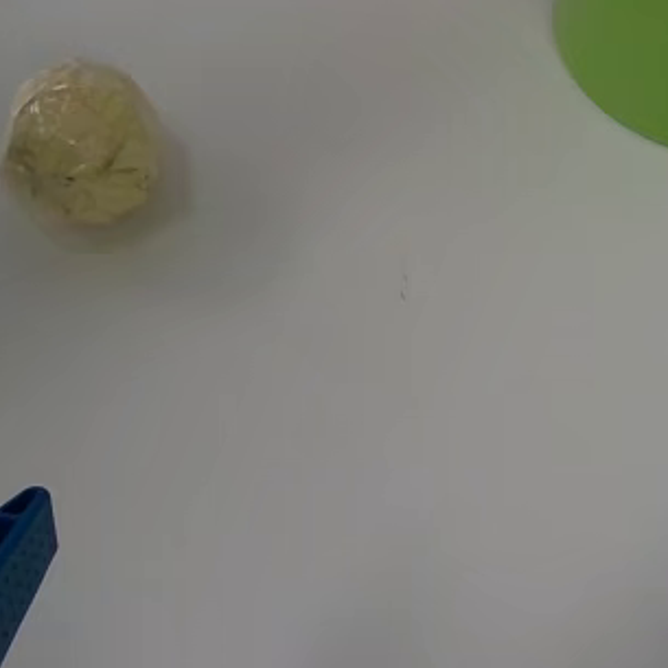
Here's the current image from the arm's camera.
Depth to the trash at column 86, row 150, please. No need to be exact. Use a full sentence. The range from the camera to the trash at column 86, row 150 is 13 in.
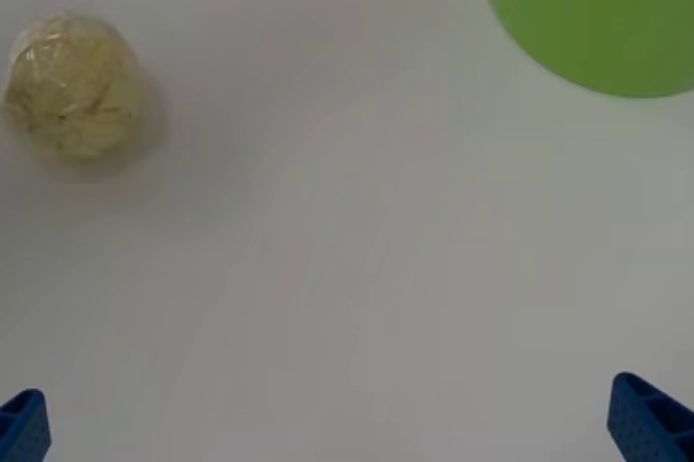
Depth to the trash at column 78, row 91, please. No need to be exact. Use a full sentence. The range from the camera to the trash at column 78, row 91 is 13 in.
